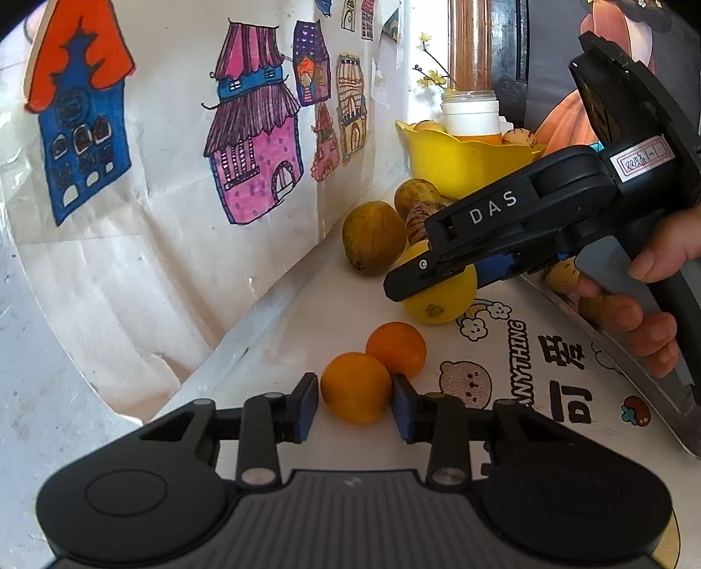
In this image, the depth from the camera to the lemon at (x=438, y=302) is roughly 19.1 centimetres.
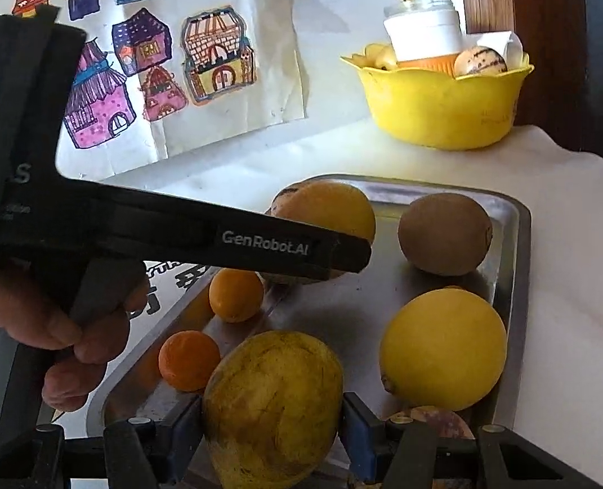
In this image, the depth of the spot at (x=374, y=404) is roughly 19.5 centimetres.
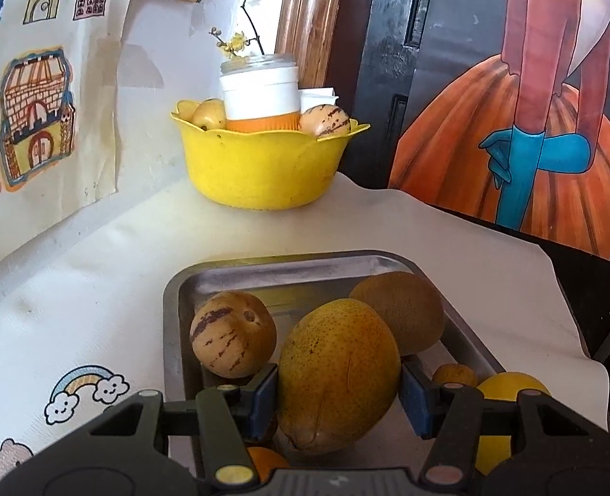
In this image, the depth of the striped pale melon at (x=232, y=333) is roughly 17.7 centimetres.
